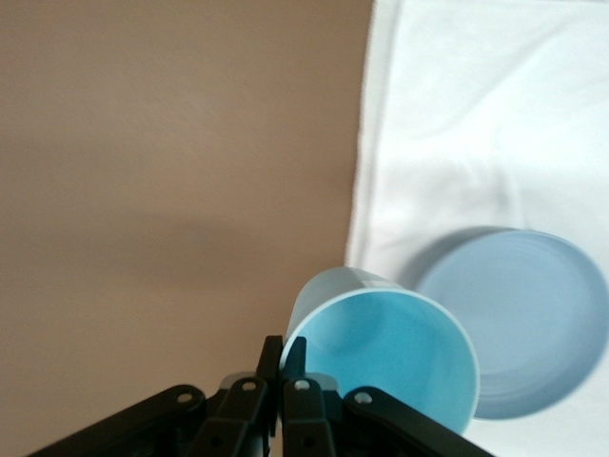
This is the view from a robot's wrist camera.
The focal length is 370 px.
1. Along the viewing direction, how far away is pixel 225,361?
~0.374 m
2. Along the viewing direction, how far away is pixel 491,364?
~0.372 m
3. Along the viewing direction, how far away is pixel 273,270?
~0.356 m
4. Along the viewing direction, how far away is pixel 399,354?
~0.198 m
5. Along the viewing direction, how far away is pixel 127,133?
~0.328 m
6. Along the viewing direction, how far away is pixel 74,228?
~0.345 m
